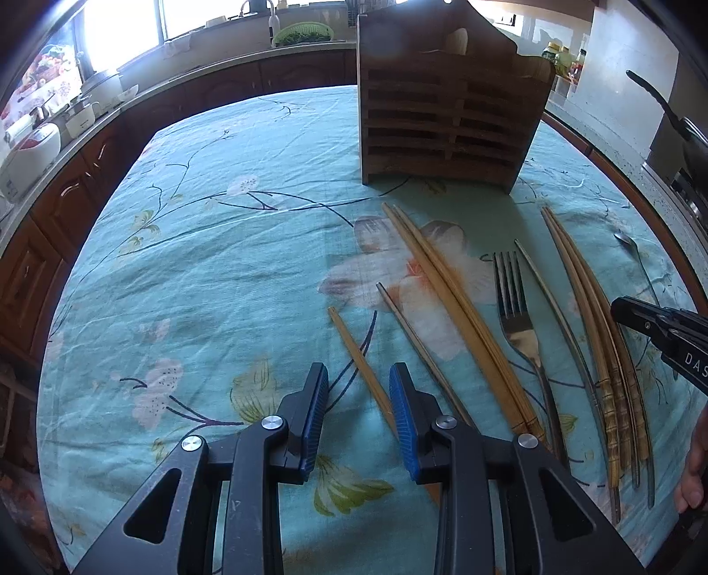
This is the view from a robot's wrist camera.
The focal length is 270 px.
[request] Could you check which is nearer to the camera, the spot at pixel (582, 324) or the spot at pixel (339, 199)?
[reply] The spot at pixel (582, 324).
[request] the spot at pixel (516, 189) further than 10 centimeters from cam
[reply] Yes.
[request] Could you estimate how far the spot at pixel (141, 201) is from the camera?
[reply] 21.6 centimeters.
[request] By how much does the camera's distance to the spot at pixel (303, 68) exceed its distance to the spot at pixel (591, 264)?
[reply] 63.2 centimeters.
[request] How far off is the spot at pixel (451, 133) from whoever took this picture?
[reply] 17.4 centimeters.
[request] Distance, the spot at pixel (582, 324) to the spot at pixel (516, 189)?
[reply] 13.8 centimeters.
